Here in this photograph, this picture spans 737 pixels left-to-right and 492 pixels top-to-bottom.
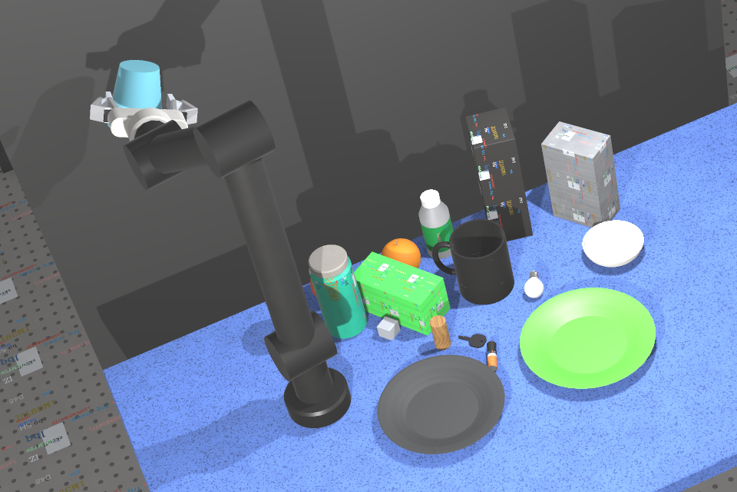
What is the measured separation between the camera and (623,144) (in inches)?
137.94

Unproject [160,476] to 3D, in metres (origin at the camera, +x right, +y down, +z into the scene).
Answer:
(-0.310, 0.344, 2.709)

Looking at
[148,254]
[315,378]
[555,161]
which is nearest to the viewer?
[315,378]

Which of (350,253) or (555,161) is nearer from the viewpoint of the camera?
(555,161)

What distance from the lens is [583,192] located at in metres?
2.854

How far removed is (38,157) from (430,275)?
0.711 metres

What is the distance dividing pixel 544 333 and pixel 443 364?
16.1 cm

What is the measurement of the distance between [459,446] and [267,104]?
80.2 centimetres

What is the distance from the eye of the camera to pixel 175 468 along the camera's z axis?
2.714 m

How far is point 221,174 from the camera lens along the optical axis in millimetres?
2349

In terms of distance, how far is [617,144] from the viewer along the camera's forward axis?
349.9 cm

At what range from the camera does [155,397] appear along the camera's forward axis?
111.32 inches

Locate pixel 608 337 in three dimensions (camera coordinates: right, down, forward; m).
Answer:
(0.361, 0.137, 2.726)

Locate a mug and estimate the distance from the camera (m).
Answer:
(479, 261), 2.763 m

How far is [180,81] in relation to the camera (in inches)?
119.49

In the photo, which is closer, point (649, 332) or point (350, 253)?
point (649, 332)

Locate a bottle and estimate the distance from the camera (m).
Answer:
[434, 222], 2.865 m

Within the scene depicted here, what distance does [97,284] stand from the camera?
3.235 metres

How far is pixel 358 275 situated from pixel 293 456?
1.037ft
